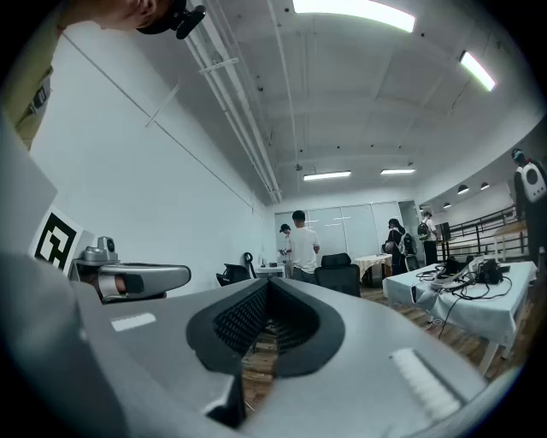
<question>Range to pixel (280, 161)?
[1] 17.3 feet [2] 8.2 feet [3] 11.9 feet</question>
<answer>3</answer>
<question>How far into the scene is pixel (367, 288), counting from the camera?
[1] 8.6 feet [2] 3.0 feet [3] 5.1 feet [4] 1.8 feet</question>
<answer>1</answer>
<question>how far past pixel (246, 231) is pixel (308, 213), depth-wise
[1] 5.6 feet [2] 10.5 feet</question>
<answer>1</answer>
<question>Pixel (385, 161) is how far from the camera?
[1] 19.7 feet [2] 10.9 feet</question>
<answer>2</answer>
<question>Find the distance between pixel (275, 192) and the camera.
[1] 35.2 feet [2] 20.2 feet [3] 11.6 feet [4] 6.7 feet</question>
<answer>3</answer>
<question>Tell me the distance from the camera to pixel (315, 115).
[1] 3.9 feet [2] 7.7 feet</question>
<answer>2</answer>
<question>Distance from pixel (308, 213) to pixel (367, 288)?
[1] 29.7 feet [2] 9.3 feet [3] 16.6 feet</question>
<answer>2</answer>
